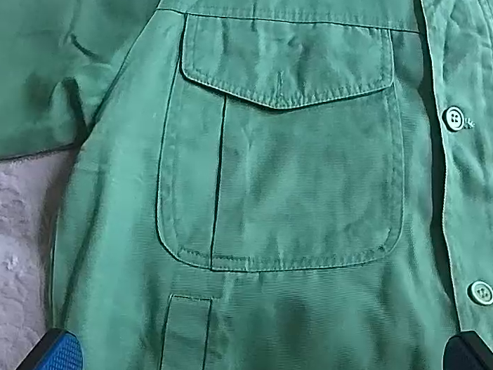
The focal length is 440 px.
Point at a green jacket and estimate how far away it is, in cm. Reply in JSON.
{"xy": [370, 107], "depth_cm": 25.1}
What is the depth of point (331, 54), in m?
0.262
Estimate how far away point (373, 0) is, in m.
0.268
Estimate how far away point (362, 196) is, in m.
0.236
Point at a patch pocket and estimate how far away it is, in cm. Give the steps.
Location: (281, 170)
Opposite edges: (163, 140), (401, 154)
Apparent size = sqrt((401 - 163)^2 + (154 - 140)^2) = 238 px
Real size ≈ 14.0 cm
Distance = focal length * real size / apparent size = 440 * 14.0 / 238 = 25.9 cm
